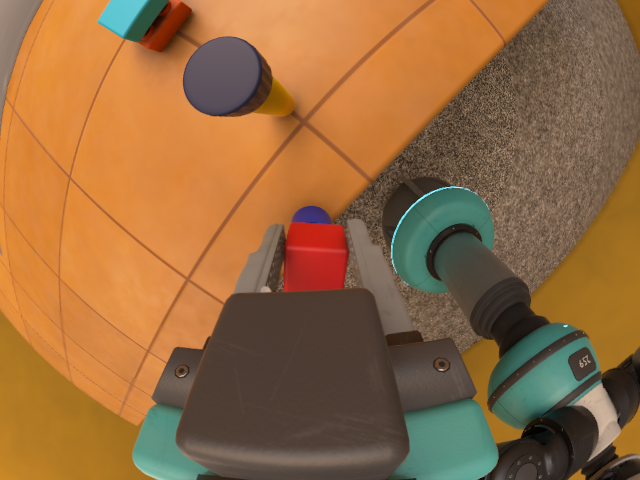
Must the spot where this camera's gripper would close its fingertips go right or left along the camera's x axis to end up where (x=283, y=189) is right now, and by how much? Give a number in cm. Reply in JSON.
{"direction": "left", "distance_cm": 3.1}

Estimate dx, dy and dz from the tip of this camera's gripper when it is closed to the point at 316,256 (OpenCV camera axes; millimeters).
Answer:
(1, 15, -16)

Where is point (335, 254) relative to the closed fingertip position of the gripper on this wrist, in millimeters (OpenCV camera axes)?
(12, 13, -17)

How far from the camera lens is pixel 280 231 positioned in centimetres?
15.4

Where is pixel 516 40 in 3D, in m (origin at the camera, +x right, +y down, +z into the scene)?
(0.904, -0.918, 0.648)

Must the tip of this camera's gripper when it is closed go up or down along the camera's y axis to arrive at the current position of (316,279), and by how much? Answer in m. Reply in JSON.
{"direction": "down", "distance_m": 0.030}

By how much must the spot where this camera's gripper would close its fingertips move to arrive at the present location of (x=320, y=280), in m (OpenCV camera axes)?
(0.003, 0.031, -0.008)

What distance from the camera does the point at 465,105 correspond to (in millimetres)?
824

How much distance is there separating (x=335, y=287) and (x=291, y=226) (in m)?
0.052

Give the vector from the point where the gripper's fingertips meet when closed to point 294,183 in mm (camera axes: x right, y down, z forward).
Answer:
(-21, -47, 58)

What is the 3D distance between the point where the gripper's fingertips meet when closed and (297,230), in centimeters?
1.3

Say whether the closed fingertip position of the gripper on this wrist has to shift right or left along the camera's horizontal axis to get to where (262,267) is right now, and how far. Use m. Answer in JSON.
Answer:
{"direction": "left", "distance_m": 0.025}

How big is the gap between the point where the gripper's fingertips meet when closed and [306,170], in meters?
0.078

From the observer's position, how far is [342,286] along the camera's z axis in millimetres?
163

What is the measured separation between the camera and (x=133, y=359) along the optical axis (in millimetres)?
363

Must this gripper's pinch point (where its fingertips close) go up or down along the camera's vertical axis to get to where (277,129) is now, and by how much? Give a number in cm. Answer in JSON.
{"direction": "up", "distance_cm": 9.1}

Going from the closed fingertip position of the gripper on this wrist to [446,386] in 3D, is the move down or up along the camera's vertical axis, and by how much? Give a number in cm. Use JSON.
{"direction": "down", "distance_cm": 3.9}

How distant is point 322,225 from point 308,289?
0.155 ft

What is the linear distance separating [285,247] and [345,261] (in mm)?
37

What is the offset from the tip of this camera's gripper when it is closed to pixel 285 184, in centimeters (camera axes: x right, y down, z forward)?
(-2.9, -4.6, 5.8)
